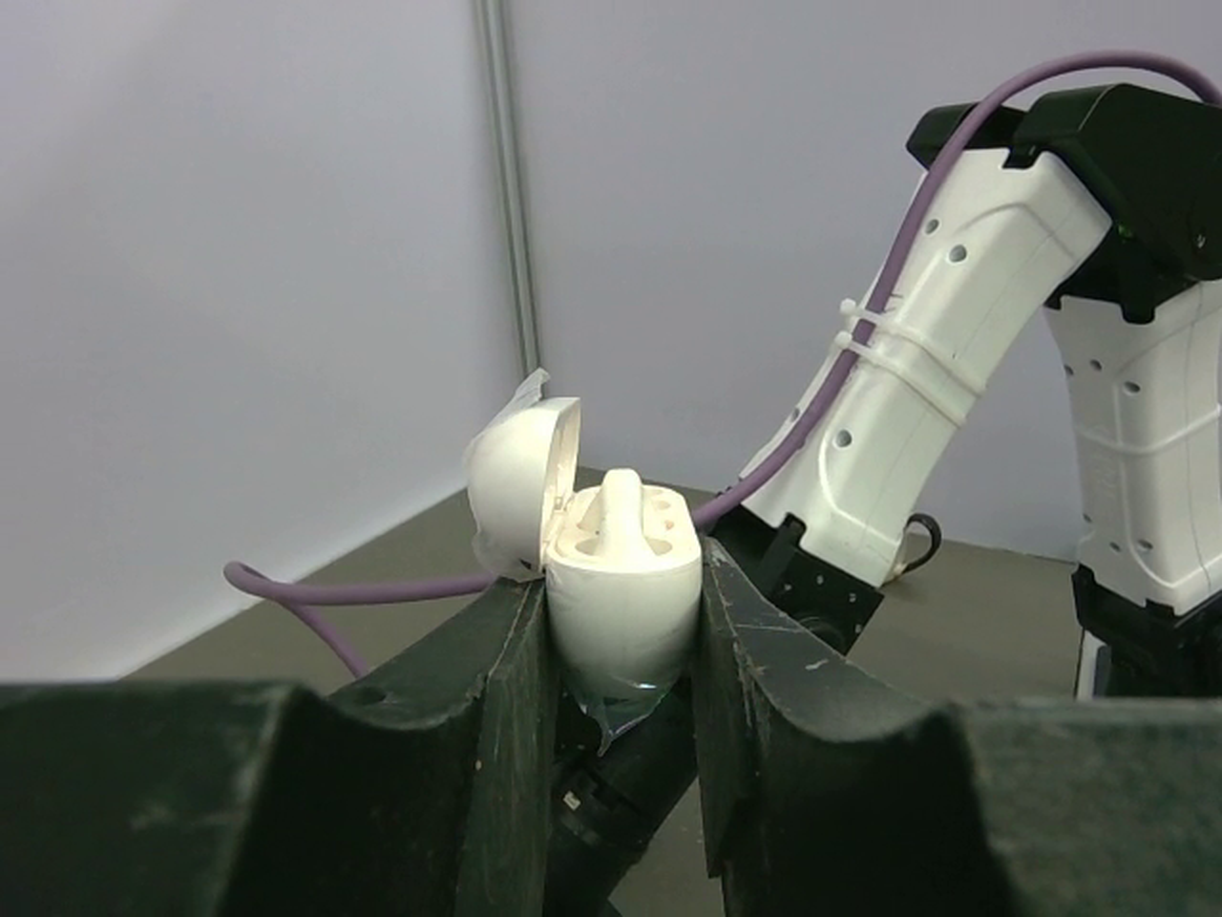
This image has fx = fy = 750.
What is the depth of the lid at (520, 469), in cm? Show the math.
True span: about 2.6 cm
Endpoints: (511, 575), (526, 408)
Span in the image = sqrt((526 - 511)^2 + (575 - 408)^2) = 168 px
Depth = focal length * true span / span in the image = 750 * 2.6 / 168 = 11.6 cm
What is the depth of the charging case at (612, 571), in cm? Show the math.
True span: about 4.7 cm
Endpoints: (504, 417), (682, 671)
Span in the image = sqrt((682 - 504)^2 + (671 - 417)^2) = 310 px
Depth = focal length * true span / span in the image = 750 * 4.7 / 310 = 11.4 cm
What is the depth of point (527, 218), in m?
1.02
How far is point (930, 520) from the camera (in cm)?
67.6
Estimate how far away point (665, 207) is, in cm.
90.4
